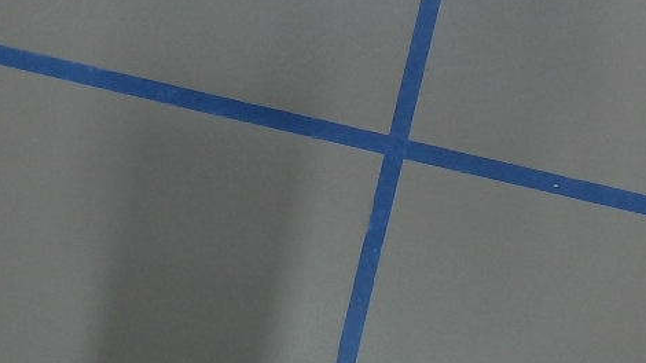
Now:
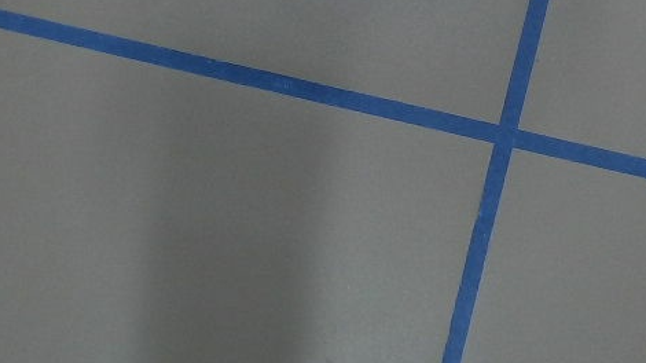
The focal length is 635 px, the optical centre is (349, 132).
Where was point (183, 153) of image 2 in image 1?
[60, 165]
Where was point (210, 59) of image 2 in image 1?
[90, 67]
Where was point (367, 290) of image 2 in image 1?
[253, 308]
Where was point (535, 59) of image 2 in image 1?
[425, 69]
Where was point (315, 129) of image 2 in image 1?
[199, 140]
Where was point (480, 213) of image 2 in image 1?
[370, 227]
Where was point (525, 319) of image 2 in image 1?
[417, 337]
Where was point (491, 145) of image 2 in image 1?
[381, 155]
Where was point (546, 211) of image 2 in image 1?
[437, 224]
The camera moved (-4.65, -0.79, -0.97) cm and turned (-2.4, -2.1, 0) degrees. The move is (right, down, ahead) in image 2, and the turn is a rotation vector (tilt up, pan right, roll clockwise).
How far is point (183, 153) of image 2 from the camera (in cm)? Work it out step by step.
Match in image 1: (60, 165)
Lens distortion: small
With the camera's turn undone = (60, 165) rotated by (2.4, 2.1, 0) degrees = (88, 138)
Shift in x = 88 - 183 = -95 px
Pixels from centre = 88 - 349 = -261 px
Depth = (focal length · move right - pixels from centre · move ahead) / shift = (635 · (-4.65) - (-261) · (-0.97)) / (-95) = (-2952.75 - 253.17) / (-95) = -3205.92 / (-95) = 33.7 cm
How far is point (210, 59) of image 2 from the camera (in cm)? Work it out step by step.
Match in image 1: (90, 67)
Lens distortion: small
With the camera's turn undone = (90, 67) rotated by (2.4, 2.1, 0) degrees = (116, 41)
Shift in x = 116 - 210 = -94 px
Pixels from centre = 116 - 349 = -233 px
Depth = (focal length · move right - pixels from centre · move ahead) / shift = (635 · (-4.65) - (-233) · (-0.97)) / (-94) = (-2952.75 - 226.01) / (-94) = -3178.76 / (-94) = 33.8 cm
